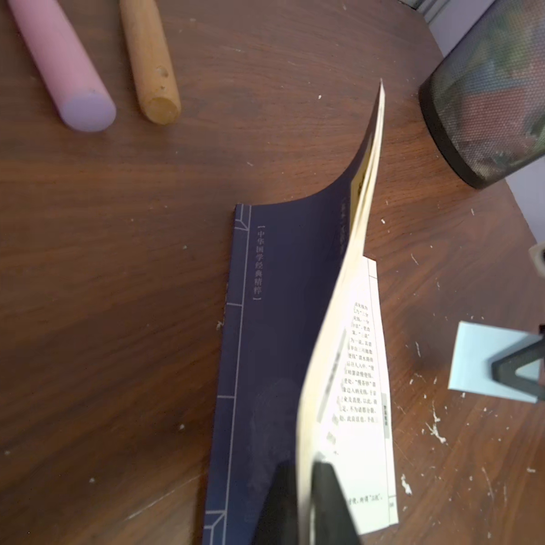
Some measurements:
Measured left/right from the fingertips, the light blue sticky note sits 0.147 m right.
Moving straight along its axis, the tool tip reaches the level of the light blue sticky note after 0.145 m.
